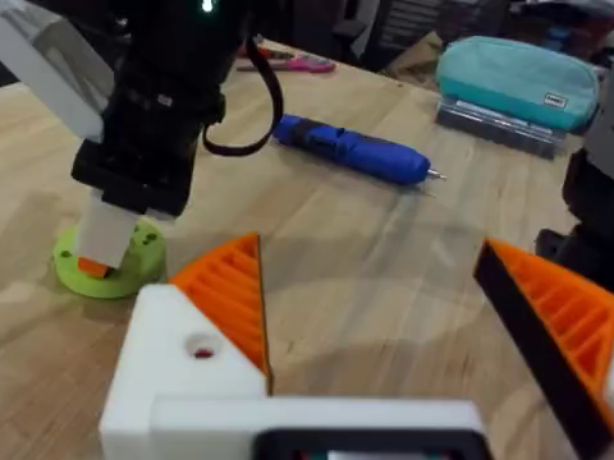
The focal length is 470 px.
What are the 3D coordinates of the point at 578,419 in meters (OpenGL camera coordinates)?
(0.066, -0.046, -0.119)

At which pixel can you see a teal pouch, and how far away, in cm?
(517,77), 76.2 cm

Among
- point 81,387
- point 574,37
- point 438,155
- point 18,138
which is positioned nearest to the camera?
point 81,387

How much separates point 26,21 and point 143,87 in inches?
2.64

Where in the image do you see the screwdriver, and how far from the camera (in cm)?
(351, 145), 58.0 cm

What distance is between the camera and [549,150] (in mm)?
746

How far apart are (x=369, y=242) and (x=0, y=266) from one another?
13.27 inches

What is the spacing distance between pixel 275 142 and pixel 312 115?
12.2 cm

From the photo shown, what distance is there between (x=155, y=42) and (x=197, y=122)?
0.051 m

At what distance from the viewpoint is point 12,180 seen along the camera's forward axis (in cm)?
44.5

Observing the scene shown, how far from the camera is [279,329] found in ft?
1.206

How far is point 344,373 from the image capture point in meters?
0.348

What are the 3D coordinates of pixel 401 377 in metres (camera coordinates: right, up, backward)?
(0.070, -0.111, -0.356)

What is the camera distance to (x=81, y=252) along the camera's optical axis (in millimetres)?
285

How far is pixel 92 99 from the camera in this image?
26.2 cm

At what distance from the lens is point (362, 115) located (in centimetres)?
75.6

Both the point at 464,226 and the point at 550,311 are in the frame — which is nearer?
the point at 550,311

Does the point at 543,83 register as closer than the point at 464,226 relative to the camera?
No

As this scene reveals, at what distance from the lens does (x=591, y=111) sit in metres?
0.762
